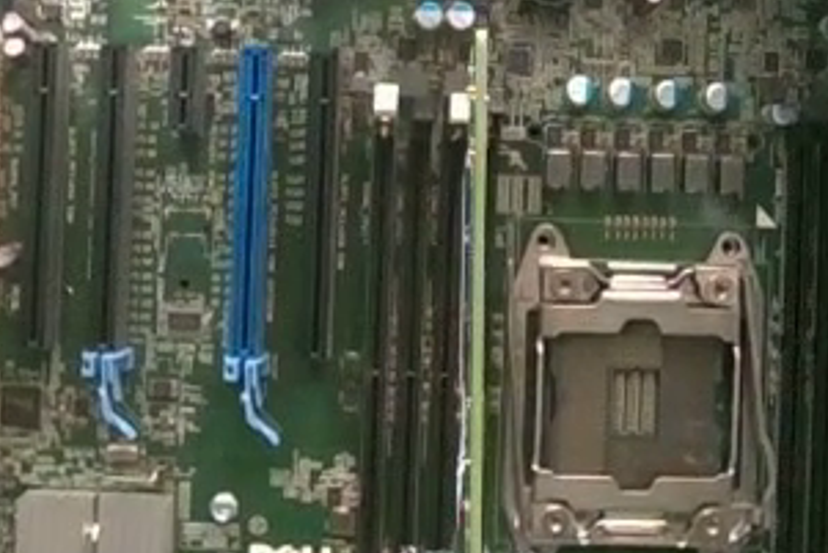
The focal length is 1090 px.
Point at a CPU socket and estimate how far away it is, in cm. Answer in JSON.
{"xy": [636, 447], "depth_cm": 32.2}
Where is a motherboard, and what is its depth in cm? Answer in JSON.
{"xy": [345, 254], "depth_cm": 32.3}
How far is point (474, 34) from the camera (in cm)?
32.4
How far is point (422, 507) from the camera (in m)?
0.32
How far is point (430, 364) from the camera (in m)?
0.32
